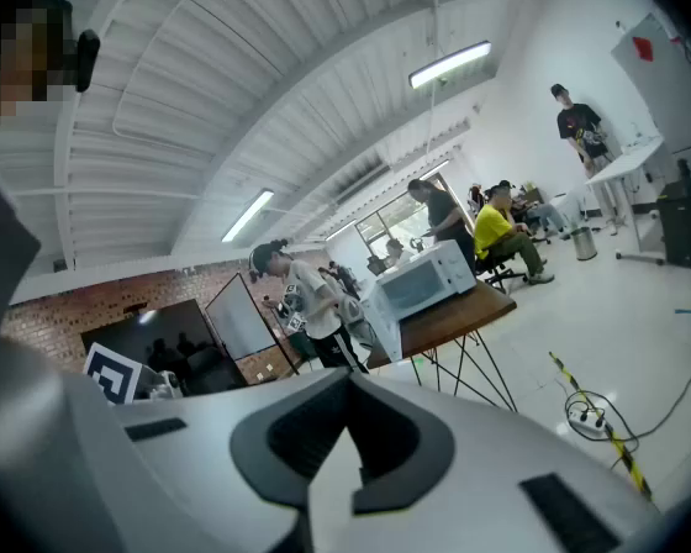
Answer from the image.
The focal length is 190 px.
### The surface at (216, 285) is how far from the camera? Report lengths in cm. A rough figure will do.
Roughly 288 cm.

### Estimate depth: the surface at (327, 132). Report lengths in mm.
Roughly 2291 mm.

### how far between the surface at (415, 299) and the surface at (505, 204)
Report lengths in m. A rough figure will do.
Roughly 1.84 m.

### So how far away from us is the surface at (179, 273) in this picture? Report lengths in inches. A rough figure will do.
Roughly 94 in.

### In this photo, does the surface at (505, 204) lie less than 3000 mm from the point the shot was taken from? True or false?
True.

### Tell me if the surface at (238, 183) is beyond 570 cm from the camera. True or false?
False.

